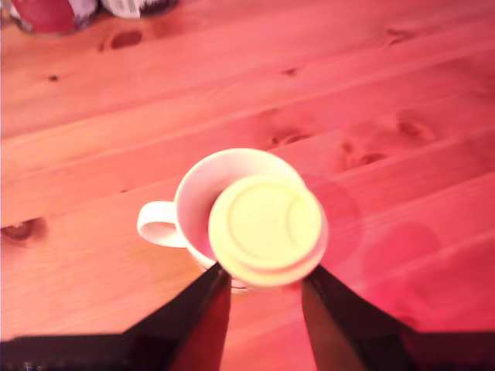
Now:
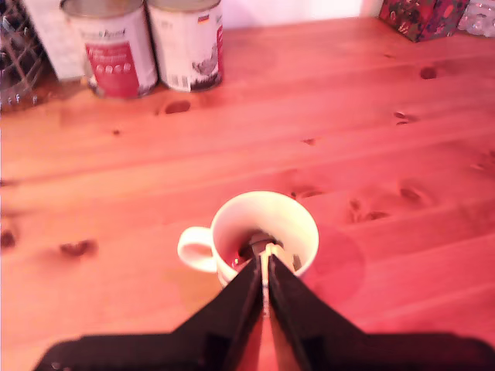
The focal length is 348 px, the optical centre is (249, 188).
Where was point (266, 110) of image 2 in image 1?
[236, 35]
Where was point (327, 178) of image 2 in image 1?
[313, 118]
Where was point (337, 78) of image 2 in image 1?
out of view
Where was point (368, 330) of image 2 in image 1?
[368, 294]
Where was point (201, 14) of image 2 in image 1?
out of view
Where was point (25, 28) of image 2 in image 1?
out of view
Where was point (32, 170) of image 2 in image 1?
out of view
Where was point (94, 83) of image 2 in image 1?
[17, 14]
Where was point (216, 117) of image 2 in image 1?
[176, 50]
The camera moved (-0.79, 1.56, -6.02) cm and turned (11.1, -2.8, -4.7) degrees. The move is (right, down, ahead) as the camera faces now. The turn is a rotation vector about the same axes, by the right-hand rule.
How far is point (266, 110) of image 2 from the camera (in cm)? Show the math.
Same point in image 1: (236, 35)
Lens distortion: small
Without the rotation = (236, 35) rotated by (-11.1, 2.8, 4.7) degrees = (262, 110)
Shift in x = 262 - 266 = -4 px, too small to triangulate
Depth ~ 50.3 cm
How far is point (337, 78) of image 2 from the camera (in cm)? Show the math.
Same point in image 1: out of view, so can't triangulate
Depth ~ 56.4 cm
